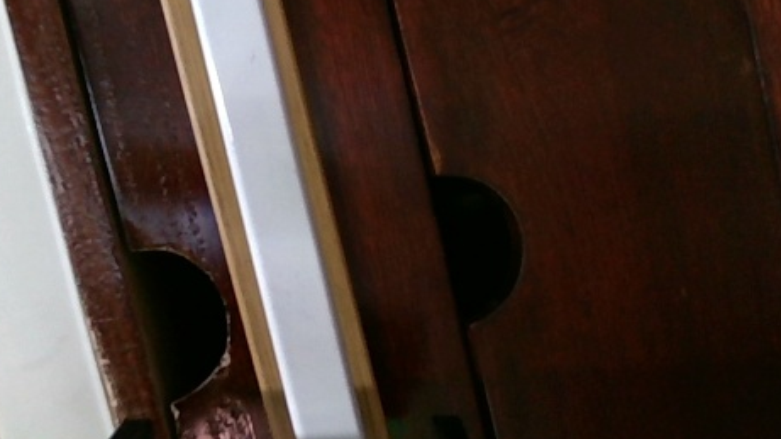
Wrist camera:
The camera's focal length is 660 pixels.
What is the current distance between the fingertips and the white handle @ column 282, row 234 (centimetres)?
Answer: It's 5.2 centimetres.
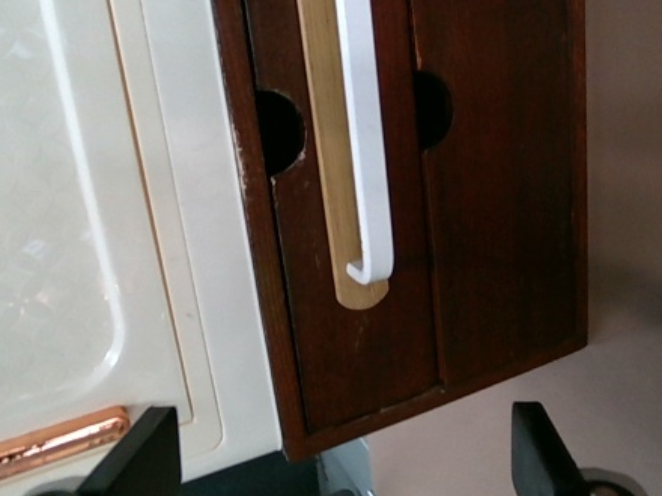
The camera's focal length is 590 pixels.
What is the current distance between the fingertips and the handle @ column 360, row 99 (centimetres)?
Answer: It's 12.8 centimetres.
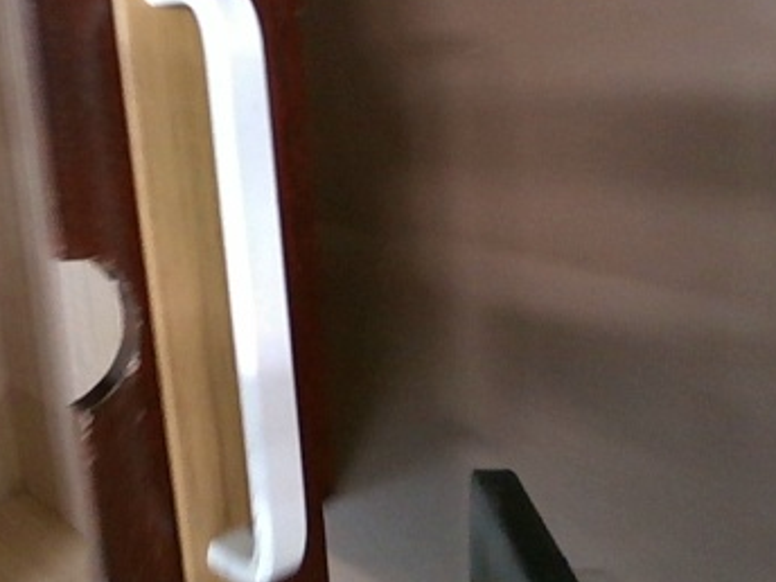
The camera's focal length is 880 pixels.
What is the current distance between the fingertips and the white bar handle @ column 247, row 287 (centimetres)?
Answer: It's 5.7 centimetres.
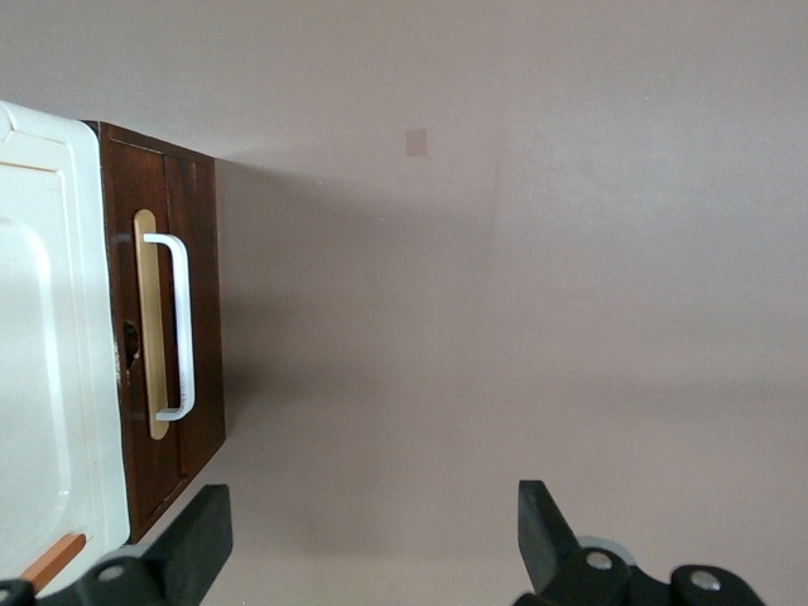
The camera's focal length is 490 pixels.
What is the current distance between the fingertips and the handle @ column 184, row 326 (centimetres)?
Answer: It's 34.1 centimetres.
